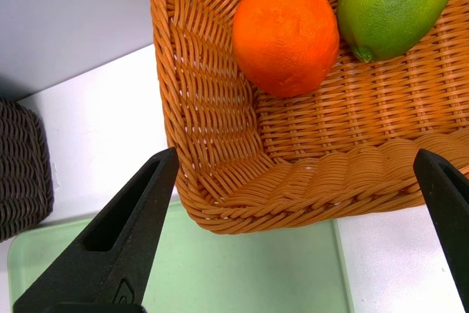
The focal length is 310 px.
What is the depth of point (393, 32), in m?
0.184
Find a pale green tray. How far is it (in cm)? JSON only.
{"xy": [228, 284], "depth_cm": 27.4}
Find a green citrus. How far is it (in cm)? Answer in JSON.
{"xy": [389, 25], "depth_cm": 18.2}
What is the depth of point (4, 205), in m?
0.292
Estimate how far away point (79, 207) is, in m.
0.341
